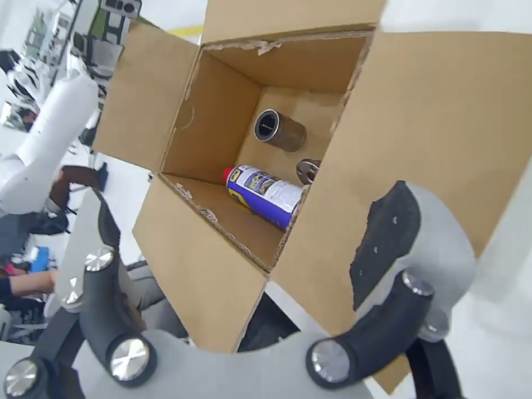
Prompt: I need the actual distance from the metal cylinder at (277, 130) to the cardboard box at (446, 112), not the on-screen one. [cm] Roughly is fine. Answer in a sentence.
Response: As the crow flies, the metal cylinder at (277, 130) to the cardboard box at (446, 112) is 25 centimetres.

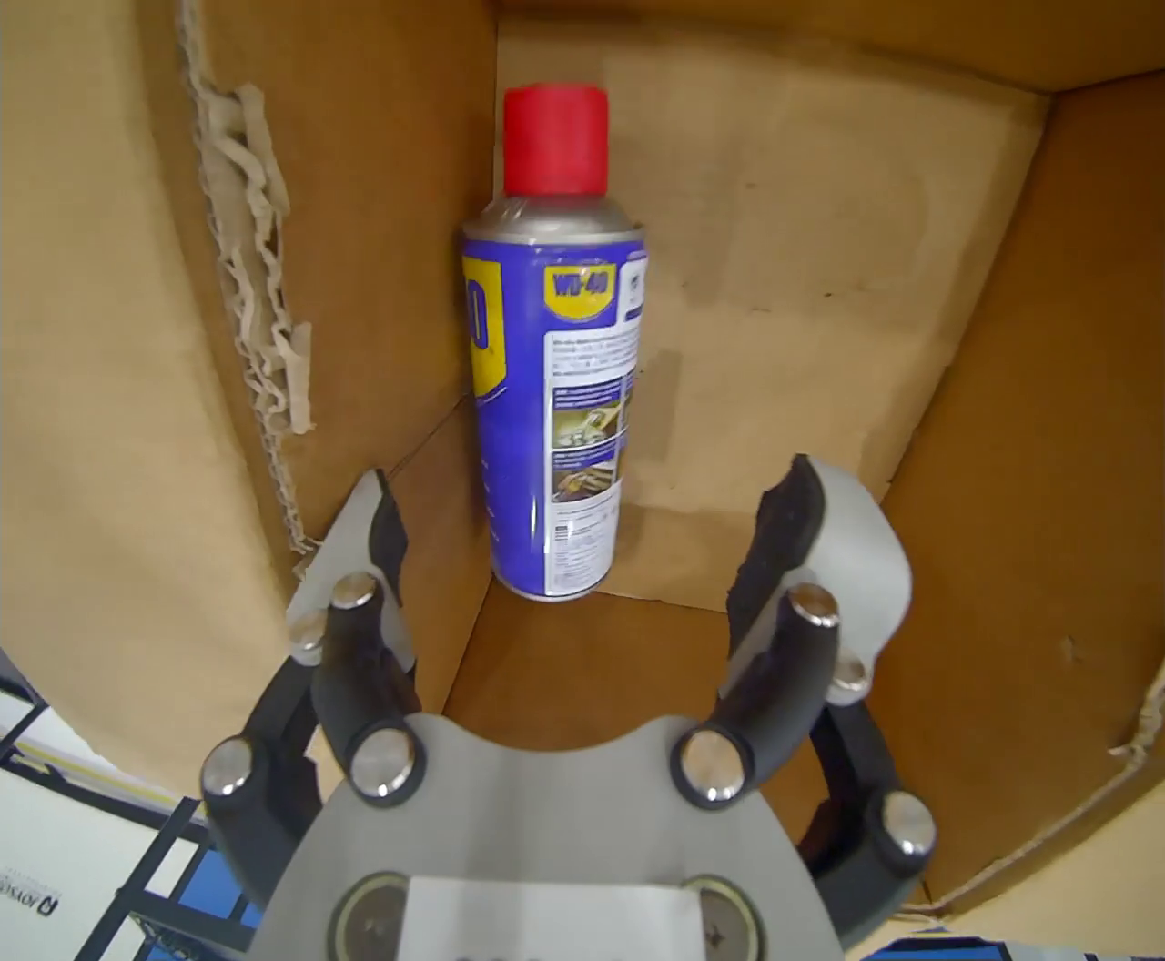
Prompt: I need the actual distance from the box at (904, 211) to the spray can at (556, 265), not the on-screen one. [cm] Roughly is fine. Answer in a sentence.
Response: As the crow flies, the box at (904, 211) to the spray can at (556, 265) is 15 centimetres.

